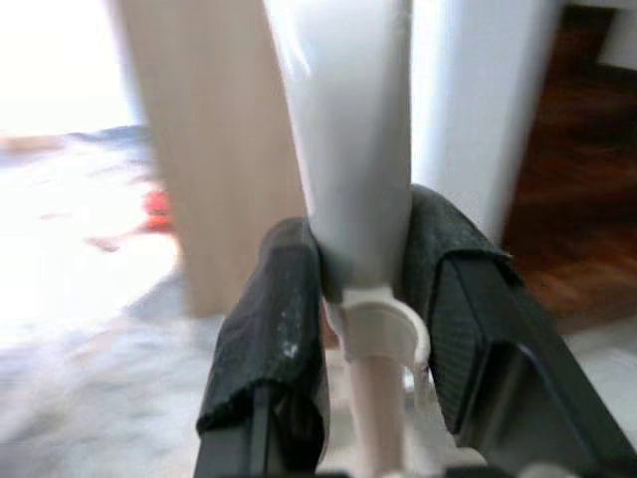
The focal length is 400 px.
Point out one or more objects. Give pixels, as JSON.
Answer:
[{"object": "white dustpan handle", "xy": [347, 150]}]

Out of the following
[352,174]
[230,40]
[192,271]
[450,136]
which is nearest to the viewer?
[352,174]

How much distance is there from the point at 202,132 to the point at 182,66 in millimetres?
143

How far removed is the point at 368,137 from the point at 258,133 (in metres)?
0.92

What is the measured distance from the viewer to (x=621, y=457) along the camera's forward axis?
8.3 centimetres

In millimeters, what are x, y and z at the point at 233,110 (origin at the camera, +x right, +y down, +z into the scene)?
(-198, -278, 910)

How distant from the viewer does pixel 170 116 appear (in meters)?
0.89

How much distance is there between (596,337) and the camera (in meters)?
0.92

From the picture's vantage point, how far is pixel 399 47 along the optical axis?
0.202 feet

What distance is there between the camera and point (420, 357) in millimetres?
70

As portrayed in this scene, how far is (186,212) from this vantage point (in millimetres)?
993

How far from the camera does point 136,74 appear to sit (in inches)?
33.77

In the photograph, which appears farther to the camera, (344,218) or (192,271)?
(192,271)

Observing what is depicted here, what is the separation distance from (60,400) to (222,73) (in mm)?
887

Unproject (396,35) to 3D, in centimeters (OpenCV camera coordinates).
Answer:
(1.1, -3.0, 6.1)

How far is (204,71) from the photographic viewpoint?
2.868 feet

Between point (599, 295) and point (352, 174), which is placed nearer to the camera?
point (352, 174)
